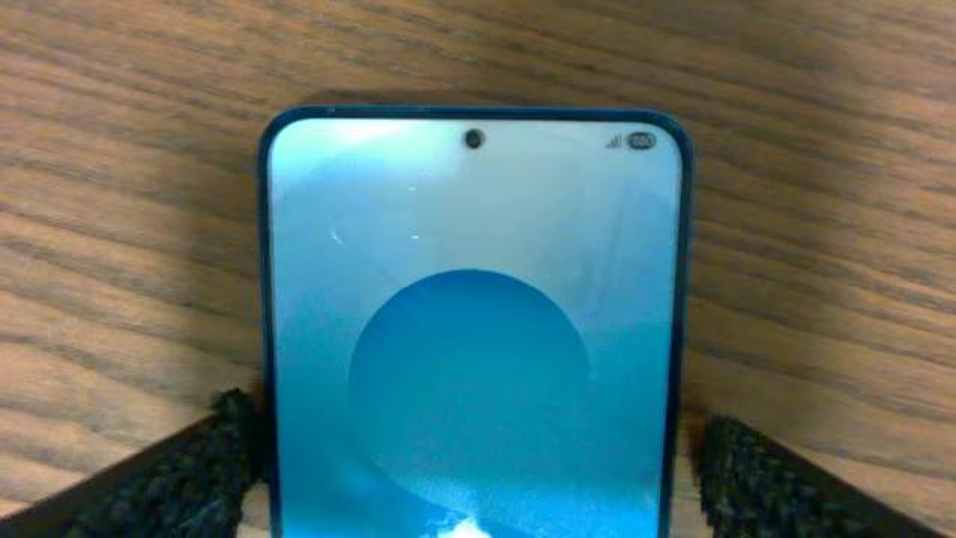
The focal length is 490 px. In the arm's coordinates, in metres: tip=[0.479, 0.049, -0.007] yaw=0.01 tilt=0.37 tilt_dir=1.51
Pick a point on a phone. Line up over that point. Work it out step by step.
Phone: pixel (475, 229)
Spot straight below the gripper: (476, 441)
Offset right in the picture: about -0.001 m
Offset up in the picture: about 0.041 m
Picture right, in the arm's axes = (cos(yaw), sin(yaw)) = (cos(0.01), sin(0.01)) = (1.000, 0.010)
Picture up, in the arm's axes = (-sin(yaw), cos(yaw)) = (-0.010, 1.000)
Move = offset right * picture right + offset up * picture up = -0.001 * (1.000, 0.010) + 0.041 * (-0.010, 1.000) = (-0.001, 0.041) m
New position = tip + move = (0.479, 0.049) + (-0.001, 0.041) = (0.478, 0.090) m
Distance to move = sqrt((-0.001)^2 + 0.041^2) = 0.041 m
Lined up before the move (within 0.02 m)? 0.041 >= 0.02, so no
